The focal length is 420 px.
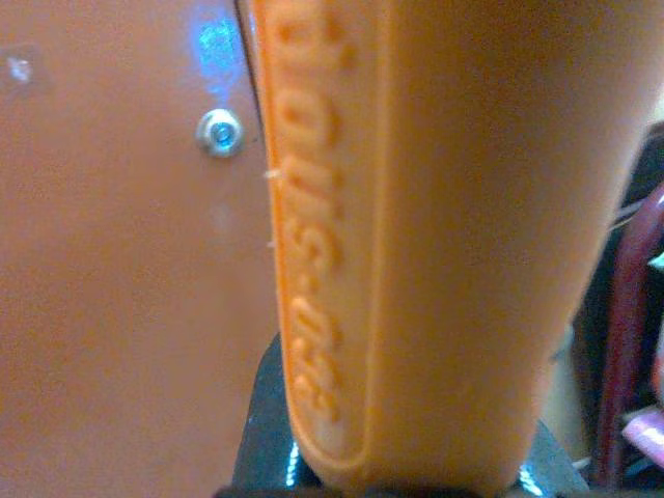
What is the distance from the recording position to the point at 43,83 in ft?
1.381

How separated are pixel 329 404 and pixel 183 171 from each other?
0.482 metres

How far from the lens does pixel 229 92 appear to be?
489 mm

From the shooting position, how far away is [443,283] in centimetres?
5.2

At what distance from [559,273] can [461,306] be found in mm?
13

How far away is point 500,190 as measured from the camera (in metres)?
0.047

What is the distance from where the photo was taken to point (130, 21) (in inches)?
16.92

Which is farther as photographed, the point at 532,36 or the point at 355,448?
the point at 355,448

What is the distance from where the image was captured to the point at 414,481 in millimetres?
65

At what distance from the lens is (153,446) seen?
0.613 m

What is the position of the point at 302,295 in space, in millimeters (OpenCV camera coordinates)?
(-5, 7, 63)

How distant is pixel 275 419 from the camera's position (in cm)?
7.4

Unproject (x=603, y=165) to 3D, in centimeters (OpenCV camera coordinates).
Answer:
(3.0, -0.9, 4.7)

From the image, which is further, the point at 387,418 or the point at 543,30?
the point at 387,418

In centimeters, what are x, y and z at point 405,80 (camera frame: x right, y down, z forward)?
(0.7, -1.7, 4.4)

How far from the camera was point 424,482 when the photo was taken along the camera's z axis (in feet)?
0.212

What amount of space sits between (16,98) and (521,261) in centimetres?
52.3

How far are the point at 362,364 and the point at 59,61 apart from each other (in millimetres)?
497

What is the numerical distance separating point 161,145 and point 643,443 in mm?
864
